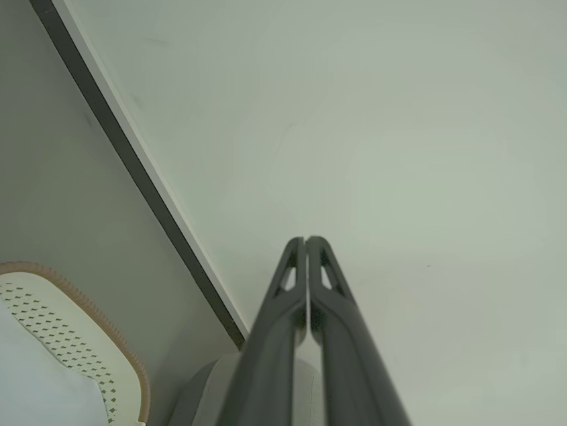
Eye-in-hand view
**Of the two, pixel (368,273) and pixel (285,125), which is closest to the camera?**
pixel (285,125)

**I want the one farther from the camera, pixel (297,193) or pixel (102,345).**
pixel (297,193)

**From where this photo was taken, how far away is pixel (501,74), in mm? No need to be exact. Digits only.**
540

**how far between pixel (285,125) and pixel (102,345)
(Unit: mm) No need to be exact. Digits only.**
475

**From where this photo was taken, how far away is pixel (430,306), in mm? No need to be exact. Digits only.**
834

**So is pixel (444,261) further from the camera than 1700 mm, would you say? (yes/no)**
No.

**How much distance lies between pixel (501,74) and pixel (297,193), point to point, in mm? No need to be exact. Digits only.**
433

